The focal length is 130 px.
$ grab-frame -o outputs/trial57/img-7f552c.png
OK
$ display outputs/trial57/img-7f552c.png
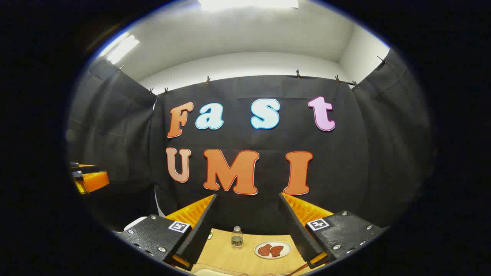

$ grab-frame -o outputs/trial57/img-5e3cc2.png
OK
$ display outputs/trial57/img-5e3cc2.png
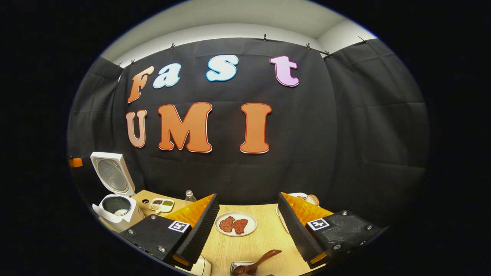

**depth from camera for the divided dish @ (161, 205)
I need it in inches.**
Maybe 21.0 inches.

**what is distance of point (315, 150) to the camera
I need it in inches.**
Roughly 28.4 inches.

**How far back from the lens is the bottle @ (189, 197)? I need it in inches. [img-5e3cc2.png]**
The depth is 17.6 inches.

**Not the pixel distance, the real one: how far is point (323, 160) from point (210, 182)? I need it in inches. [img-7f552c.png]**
~29.4 inches

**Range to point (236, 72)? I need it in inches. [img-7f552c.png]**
It's about 51.4 inches away.

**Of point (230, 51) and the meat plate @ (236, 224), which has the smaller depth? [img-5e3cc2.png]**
The meat plate @ (236, 224) is the nearer one.

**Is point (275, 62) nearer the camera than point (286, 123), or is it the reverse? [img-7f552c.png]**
Looks like point (286, 123).

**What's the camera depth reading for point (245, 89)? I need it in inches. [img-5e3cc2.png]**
It's about 26.2 inches away.

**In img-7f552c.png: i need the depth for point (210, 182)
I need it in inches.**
About 29.6 inches.

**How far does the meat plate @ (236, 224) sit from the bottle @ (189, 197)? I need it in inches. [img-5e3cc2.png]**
approx 10.6 inches

